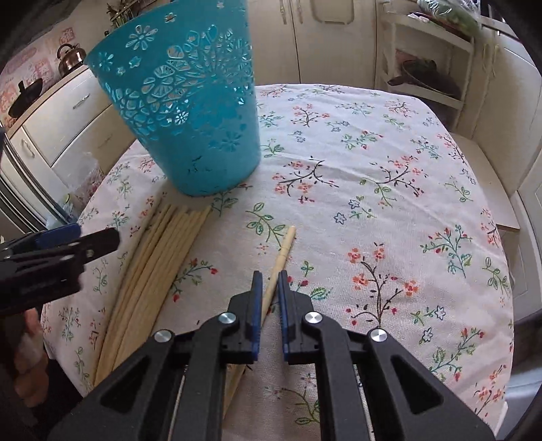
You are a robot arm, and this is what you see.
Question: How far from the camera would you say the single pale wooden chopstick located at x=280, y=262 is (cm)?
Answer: 13.6 cm

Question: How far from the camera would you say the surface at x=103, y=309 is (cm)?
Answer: 12.8 cm

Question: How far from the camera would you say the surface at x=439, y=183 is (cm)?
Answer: 14.8 cm

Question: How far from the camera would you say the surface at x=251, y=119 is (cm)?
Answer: 15.6 cm

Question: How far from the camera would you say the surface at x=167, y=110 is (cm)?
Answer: 10.3 cm

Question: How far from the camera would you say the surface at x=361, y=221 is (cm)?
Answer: 14.3 cm

